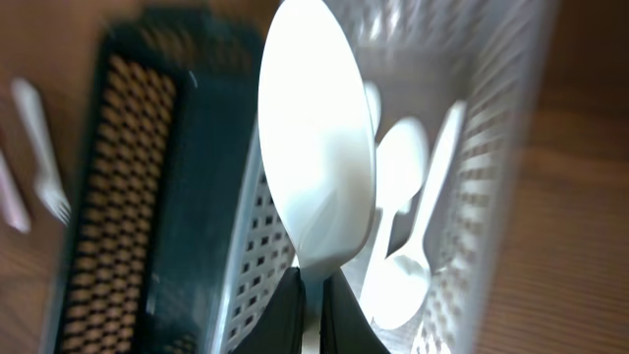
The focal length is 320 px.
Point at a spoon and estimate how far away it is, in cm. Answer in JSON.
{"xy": [403, 274], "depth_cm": 22.4}
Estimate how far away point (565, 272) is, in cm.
20.0
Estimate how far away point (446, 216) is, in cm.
21.9
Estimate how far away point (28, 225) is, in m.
0.33
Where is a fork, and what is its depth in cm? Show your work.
Pixel: (49, 188)
Opposite edges: (19, 77), (58, 219)
Apparent span = √((58 − 19)² + (219 − 77)²) = 147 px
True span ≈ 15.9 cm
Distance = focal length × true span / apparent span = 320 × 15.9 / 147 = 34.6 cm
